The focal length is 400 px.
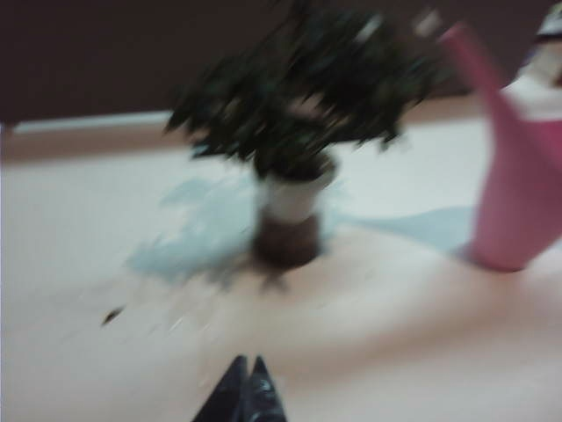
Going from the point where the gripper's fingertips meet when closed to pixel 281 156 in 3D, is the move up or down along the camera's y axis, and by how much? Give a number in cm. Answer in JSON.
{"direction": "up", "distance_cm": 9.1}

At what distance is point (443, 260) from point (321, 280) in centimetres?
18.7

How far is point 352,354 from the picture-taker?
46.8 cm

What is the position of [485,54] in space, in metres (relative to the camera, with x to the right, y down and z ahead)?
(0.447, -0.357, 0.911)

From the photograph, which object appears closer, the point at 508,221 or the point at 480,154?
the point at 508,221

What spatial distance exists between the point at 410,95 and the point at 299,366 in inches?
12.22

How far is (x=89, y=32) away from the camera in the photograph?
65.2 cm

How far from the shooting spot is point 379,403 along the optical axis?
430mm

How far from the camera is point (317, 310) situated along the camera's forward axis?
508 mm

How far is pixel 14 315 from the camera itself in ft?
1.557

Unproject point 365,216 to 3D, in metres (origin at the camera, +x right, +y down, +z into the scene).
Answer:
(0.125, 0.008, 0.645)

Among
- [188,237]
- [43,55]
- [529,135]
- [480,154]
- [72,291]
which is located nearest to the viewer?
[529,135]

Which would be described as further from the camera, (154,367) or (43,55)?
(43,55)

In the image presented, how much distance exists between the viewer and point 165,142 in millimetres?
761

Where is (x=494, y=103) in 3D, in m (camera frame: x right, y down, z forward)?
(0.220, -0.116, 0.428)

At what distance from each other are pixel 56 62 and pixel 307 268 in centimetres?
54.2

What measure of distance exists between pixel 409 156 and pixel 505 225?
298mm

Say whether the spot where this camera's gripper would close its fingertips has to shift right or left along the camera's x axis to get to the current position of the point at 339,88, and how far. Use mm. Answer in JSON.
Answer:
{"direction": "right", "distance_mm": 55}

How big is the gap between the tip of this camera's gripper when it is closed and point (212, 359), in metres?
0.388

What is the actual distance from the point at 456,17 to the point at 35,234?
861 mm

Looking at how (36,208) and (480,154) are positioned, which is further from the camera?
(480,154)

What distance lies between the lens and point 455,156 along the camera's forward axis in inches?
31.15

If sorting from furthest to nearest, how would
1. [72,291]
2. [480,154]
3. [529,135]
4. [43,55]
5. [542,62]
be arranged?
[542,62], [480,154], [43,55], [72,291], [529,135]

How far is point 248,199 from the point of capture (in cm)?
65.7

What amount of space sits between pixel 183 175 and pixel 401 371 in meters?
0.460

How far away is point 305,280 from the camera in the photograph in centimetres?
54.1

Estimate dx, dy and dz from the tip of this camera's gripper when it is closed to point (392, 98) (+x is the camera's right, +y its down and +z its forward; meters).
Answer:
(0.098, -0.135, 0.245)
